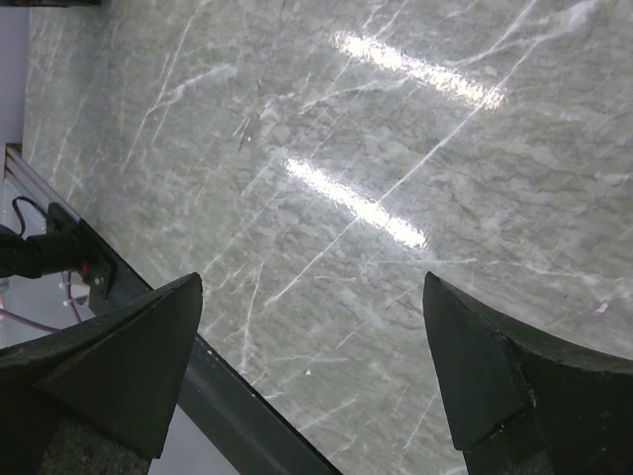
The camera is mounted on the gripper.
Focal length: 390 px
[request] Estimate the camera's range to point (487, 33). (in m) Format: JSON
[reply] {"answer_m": 0.26}
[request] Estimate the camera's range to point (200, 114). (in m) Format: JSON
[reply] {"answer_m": 0.43}
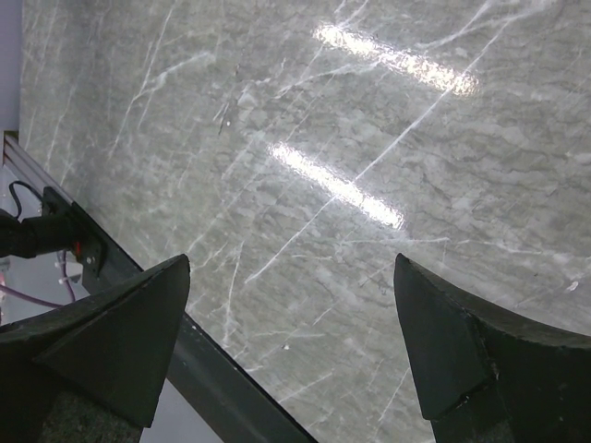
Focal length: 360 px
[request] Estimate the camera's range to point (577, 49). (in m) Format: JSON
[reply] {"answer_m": 0.22}
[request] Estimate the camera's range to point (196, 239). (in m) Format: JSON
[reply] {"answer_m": 0.44}
